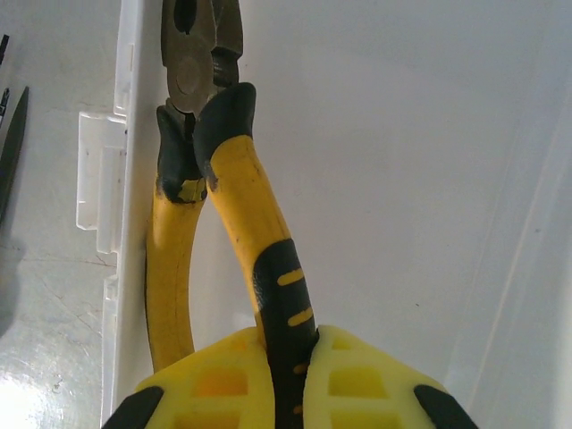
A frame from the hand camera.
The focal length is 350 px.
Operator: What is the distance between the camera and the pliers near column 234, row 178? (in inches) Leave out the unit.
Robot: 3.1
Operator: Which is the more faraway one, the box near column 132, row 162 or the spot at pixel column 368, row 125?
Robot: spot at pixel column 368, row 125
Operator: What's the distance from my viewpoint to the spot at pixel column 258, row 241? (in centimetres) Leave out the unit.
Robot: 7.7
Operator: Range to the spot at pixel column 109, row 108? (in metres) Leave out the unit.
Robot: 0.174
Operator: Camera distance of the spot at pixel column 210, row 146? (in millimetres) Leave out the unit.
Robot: 80
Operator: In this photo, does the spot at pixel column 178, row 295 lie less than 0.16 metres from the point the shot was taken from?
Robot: yes
